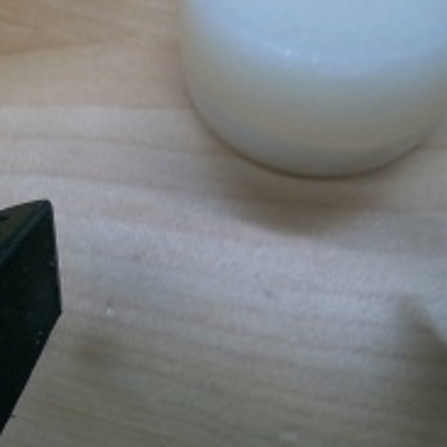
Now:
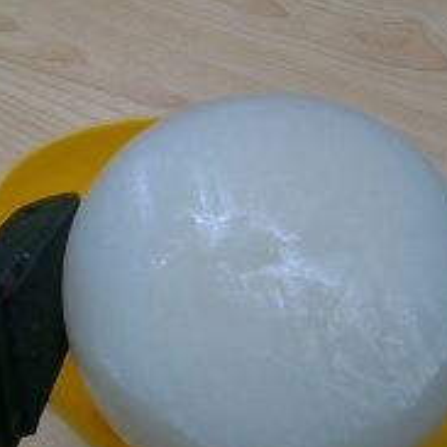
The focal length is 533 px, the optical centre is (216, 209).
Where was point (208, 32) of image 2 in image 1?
out of view
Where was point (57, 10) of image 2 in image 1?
out of view
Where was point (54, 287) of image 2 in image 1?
on the gripper
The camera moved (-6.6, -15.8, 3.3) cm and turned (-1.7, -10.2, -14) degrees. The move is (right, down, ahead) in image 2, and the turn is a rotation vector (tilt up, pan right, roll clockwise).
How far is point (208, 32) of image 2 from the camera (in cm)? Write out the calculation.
In image 1: out of view, so can't triangulate
Estimated depth ≈ 21.2 cm
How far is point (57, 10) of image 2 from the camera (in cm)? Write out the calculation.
In image 1: out of view, so can't triangulate
Estimated depth ≈ 22.4 cm
